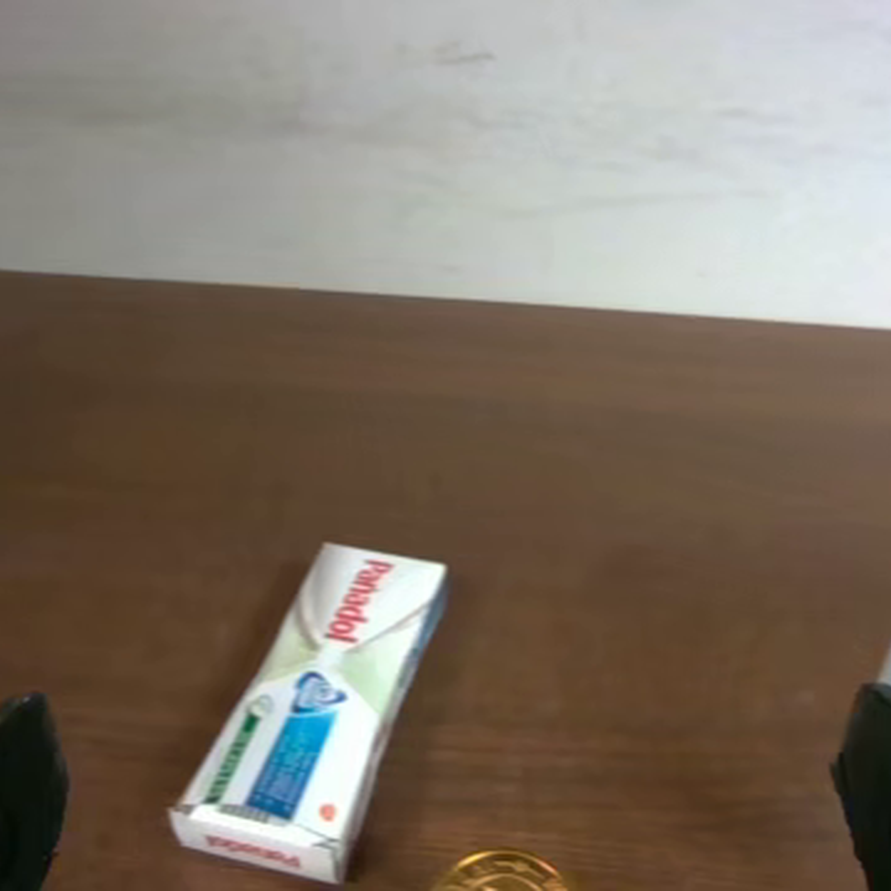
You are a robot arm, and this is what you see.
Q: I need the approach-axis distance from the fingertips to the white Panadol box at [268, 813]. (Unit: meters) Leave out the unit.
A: 0.084
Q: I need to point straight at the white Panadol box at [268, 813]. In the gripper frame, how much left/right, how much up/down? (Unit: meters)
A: left by 0.052 and down by 0.116
